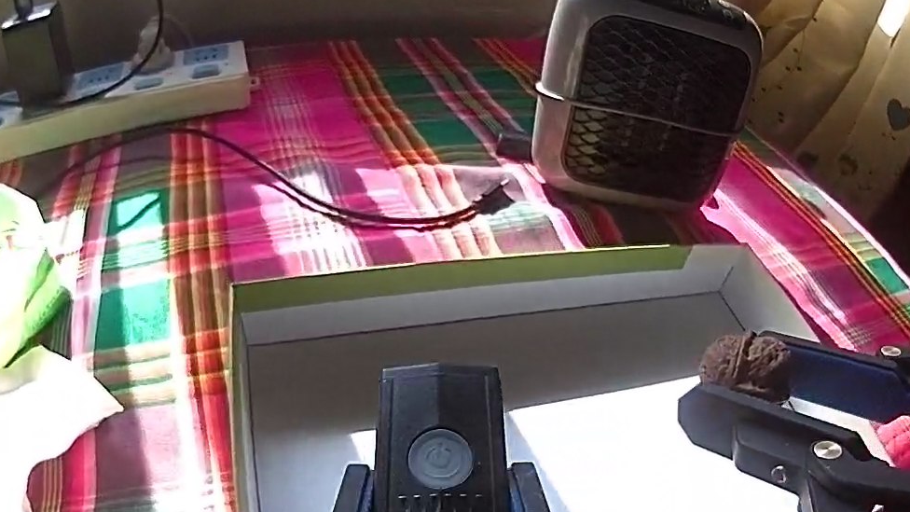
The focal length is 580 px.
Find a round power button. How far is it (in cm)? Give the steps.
Location: (440, 459)
Edge pixels: (418, 436), (463, 481)
Size in the image = √((463 − 418)² + (481 − 436)²) = 64 px
Real size ≈ 1.3 cm
Depth = focal length × real size ÷ size in the image = 580 × 1.3 ÷ 64 = 11.8 cm
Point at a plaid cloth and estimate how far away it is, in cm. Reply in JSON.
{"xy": [383, 127], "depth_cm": 35.5}
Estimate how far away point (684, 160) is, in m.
0.285
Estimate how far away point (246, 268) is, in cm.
25.2
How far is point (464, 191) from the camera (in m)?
0.311
